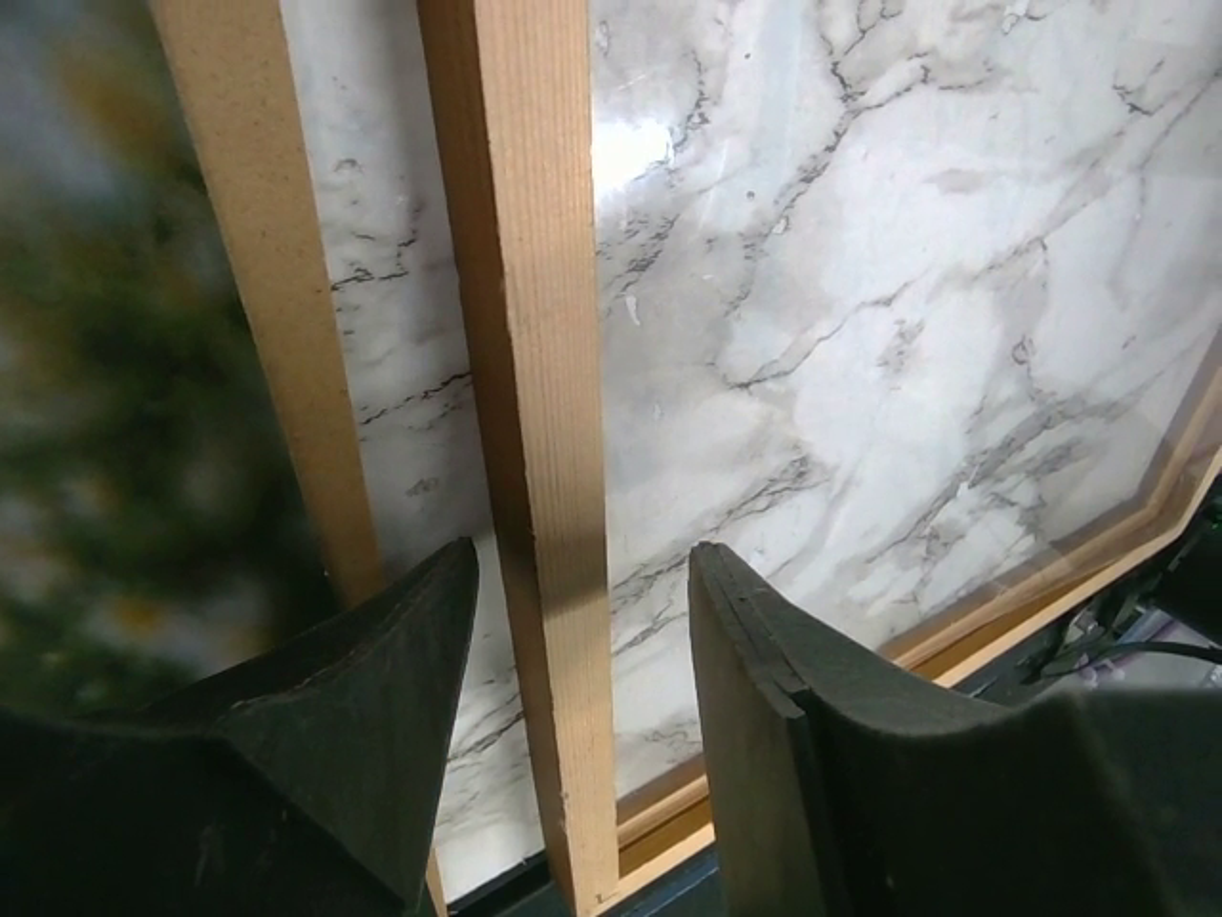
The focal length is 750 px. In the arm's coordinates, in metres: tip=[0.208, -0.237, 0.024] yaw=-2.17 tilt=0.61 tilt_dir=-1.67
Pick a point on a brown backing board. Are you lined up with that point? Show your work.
Brown backing board: at (226, 48)
Where the gripper would land if lowered straight down: (584, 561)
Offset right in the image ≈ -0.040 m
Offset up in the image ≈ 0.091 m
Image right, in the arm's axes = (cos(yaw), sin(yaw)) = (cos(-2.17), sin(-2.17)) = (-0.564, -0.826)
Image up, in the arm's axes = (-sin(yaw), cos(yaw)) = (0.826, -0.564)
Move = offset right × image right + offset up × image up = -0.040 × (-0.564, -0.826) + 0.091 × (0.826, -0.564) = (0.098, -0.018) m
New position = tip + move = (0.208, -0.237) + (0.098, -0.018) = (0.306, -0.255) m
Length of the move = √(0.098² + (-0.018)²) = 0.100 m
Lined up (within 0.02 m)? 0.100 ≥ 0.02, so no
